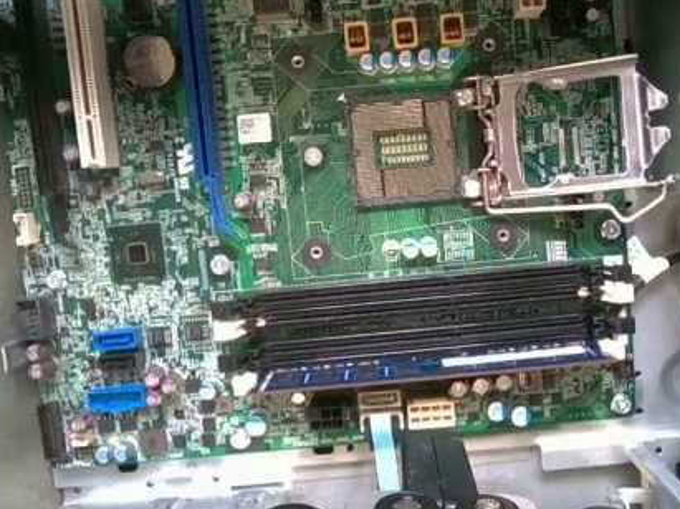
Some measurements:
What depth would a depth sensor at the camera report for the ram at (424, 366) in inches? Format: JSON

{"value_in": 9.7}

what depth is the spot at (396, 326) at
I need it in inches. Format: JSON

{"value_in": 10.2}

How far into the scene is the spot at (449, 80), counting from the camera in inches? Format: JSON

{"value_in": 10.0}

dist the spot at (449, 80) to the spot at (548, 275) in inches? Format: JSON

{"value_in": 3.4}

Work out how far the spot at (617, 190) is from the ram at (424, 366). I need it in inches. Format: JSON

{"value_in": 4.0}

